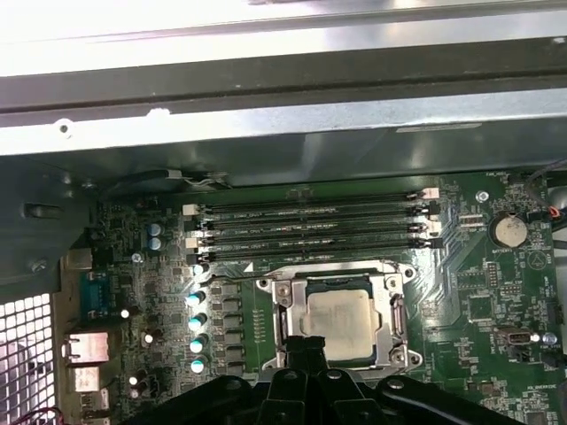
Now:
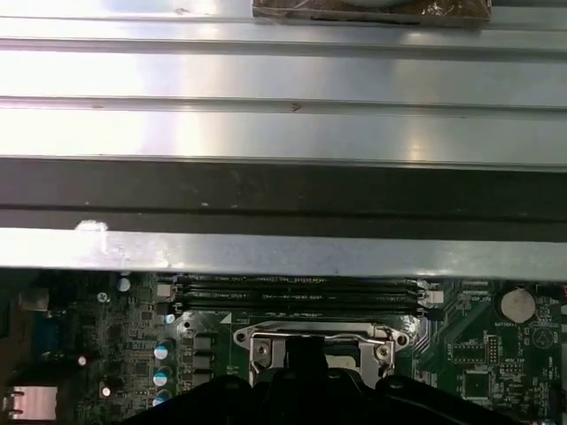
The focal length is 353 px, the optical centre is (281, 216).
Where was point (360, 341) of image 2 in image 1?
[370, 275]
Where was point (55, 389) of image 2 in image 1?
[106, 334]
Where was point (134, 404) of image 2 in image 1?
[173, 351]
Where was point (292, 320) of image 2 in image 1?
[308, 264]
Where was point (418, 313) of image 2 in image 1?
[421, 244]
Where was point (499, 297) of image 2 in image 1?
[493, 225]
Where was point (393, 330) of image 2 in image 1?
[400, 264]
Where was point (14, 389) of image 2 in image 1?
[70, 336]
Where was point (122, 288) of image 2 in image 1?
[154, 246]
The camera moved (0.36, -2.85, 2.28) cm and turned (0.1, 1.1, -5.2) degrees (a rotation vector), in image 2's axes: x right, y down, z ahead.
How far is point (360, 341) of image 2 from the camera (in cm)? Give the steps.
Same point in image 1: (370, 275)
Lens distortion: small
With the camera's turn undone = (370, 275) rotated by (-0.1, -1.1, 5.2) degrees = (357, 283)
Parallax in y = 283 - 341 = -58 px
Pixels from centre = 283 - 216 = 67 px
Depth = (focal length × move down - pixels from centre × move ahead) / parallax = (353 × (-2.85) - 67 × 2.28) / (-58) = (-1006.05 - 152.76) / (-58) = -1158.81 / (-58) = 20.0 cm
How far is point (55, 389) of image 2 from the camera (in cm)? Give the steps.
Same point in image 1: (106, 334)
Lens distortion: small
With the camera's turn undone = (106, 334) rotated by (-0.1, -1.1, 5.2) degrees = (87, 319)
Parallax in y = 319 - 389 = -70 px
Pixels from centre = 319 - 216 = 103 px
Depth = (focal length × move down - pixels from centre × move ahead) / parallax = (353 × (-2.85) - 103 × 2.28) / (-70) = (-1006.05 - 234.84) / (-70) = -1240.89 / (-70) = 17.7 cm
